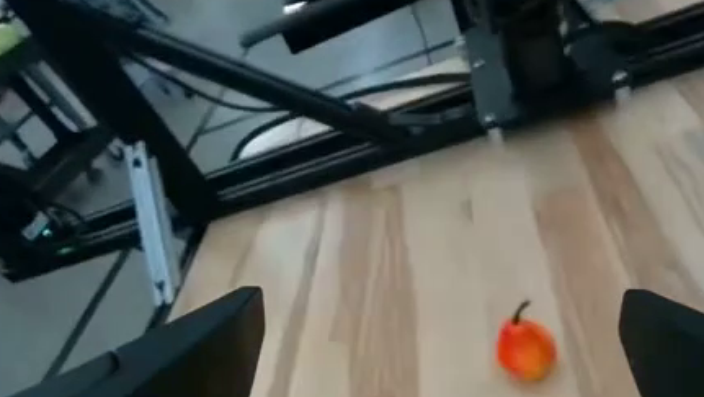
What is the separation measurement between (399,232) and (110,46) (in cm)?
28.2

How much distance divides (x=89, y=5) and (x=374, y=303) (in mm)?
318

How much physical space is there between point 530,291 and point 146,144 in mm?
366

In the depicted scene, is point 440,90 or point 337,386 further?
point 440,90

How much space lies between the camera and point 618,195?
13.50 inches

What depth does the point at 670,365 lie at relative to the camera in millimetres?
85

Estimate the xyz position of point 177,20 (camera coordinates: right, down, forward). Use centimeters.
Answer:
(-108.8, -111.7, 347.9)

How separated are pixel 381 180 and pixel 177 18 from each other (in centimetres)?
342.9

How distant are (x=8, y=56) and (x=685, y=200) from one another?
10.409 feet

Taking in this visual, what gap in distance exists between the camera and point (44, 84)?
3.140 m

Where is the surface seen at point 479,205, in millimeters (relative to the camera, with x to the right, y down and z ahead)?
(98, 5, 397)

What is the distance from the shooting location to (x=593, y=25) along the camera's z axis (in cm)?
45.7

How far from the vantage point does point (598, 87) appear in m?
0.408

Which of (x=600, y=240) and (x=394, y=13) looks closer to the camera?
(x=600, y=240)

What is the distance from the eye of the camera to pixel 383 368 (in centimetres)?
32.2

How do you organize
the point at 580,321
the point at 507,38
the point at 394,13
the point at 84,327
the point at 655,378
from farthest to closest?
the point at 84,327
the point at 394,13
the point at 507,38
the point at 580,321
the point at 655,378

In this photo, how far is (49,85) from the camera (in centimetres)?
315.0

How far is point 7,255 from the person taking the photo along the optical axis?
24.34 inches

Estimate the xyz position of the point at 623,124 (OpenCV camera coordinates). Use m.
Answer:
(0.209, -0.057, 0.393)

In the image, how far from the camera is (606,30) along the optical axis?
450 mm

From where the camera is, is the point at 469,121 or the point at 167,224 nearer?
the point at 469,121

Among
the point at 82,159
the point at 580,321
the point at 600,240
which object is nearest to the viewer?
the point at 580,321
